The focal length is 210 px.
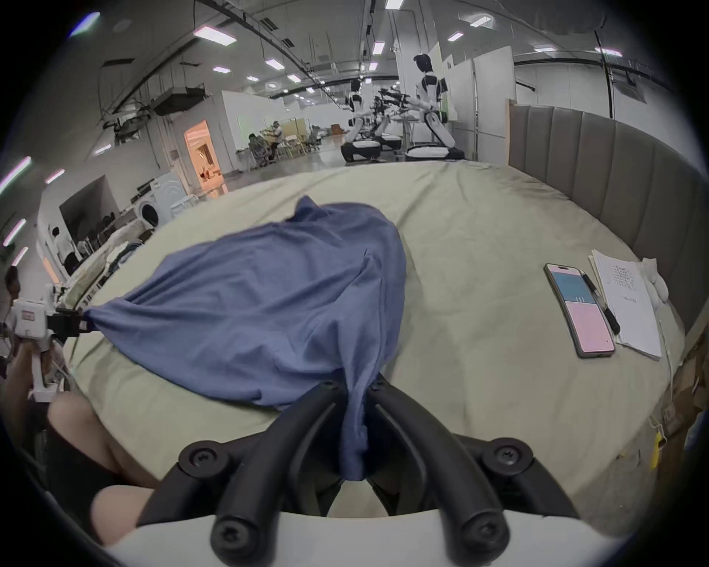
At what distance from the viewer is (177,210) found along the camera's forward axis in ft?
5.98

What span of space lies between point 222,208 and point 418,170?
0.80 meters

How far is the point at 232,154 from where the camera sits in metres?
5.50

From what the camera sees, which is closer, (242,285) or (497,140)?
(242,285)

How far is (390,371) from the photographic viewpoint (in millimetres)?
177

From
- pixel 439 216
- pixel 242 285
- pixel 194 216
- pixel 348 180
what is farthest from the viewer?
pixel 194 216

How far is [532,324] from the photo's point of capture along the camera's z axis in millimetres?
182

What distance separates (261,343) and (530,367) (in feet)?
0.84

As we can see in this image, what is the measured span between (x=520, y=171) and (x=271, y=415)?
4.040 ft

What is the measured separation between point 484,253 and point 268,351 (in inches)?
12.46

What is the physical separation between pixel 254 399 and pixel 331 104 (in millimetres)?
8380

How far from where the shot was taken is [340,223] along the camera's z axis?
341 mm

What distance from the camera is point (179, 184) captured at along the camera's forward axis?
2025 mm

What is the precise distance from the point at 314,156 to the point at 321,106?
260.0 cm

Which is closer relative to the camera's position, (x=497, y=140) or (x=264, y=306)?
(x=264, y=306)

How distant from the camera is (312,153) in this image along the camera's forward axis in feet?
19.73

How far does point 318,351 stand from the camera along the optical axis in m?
0.15

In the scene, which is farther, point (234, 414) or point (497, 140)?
point (497, 140)

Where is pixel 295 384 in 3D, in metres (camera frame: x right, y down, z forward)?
(-0.044, 0.076, 0.142)

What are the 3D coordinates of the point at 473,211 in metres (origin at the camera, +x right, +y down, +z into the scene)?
(0.260, -0.157, 0.394)

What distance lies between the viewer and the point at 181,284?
0.923 ft

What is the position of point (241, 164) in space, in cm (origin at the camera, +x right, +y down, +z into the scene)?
(-385.6, -407.9, 579.1)

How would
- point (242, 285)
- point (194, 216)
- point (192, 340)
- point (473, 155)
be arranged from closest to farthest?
point (192, 340) → point (242, 285) → point (194, 216) → point (473, 155)
